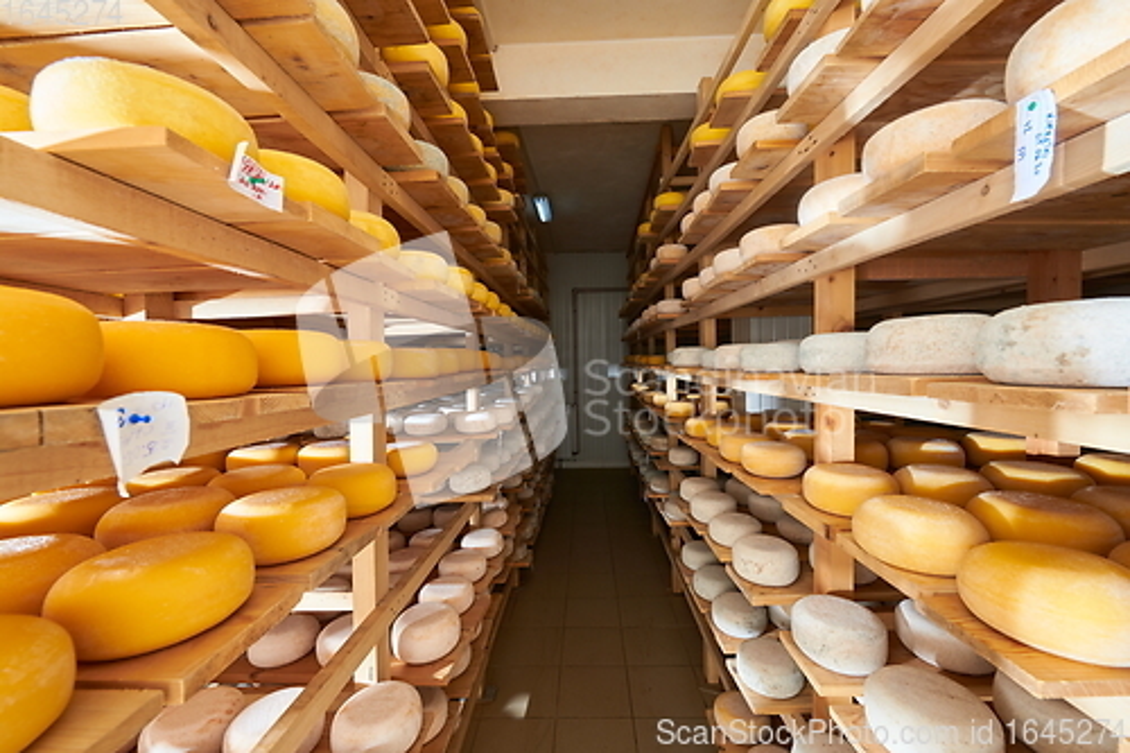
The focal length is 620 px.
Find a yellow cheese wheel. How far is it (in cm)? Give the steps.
Location: (134, 102)
Edges: (32, 82), (254, 132)
Size in pixels = √((254 − 32)² + (132 − 82)²) = 228 px
Real size ≈ 26.1 cm
Depth = focal length × real size / size in pixels = 620 × 26.1 / 228 = 71.0 cm
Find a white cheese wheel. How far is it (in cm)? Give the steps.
Location: (925, 132)
Edges: (862, 161), (1002, 102)
Size in pixels = √((1002 − 862)² + (161 − 102)²) = 152 px
Real size ≈ 25.7 cm
Depth = focal length × real size / size in pixels = 620 × 25.7 / 152 = 104.8 cm
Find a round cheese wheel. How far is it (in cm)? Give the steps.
Location: (152, 593)
Edges: (44, 616), (254, 561)
Size in pixels = √((254 − 44)² + (616 − 561)²) = 217 px
Real size ≈ 27.2 cm
Depth = focal length × real size / size in pixels = 620 × 27.2 / 217 = 77.7 cm
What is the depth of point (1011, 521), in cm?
107.6
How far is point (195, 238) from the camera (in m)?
0.852
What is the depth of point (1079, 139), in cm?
74.0
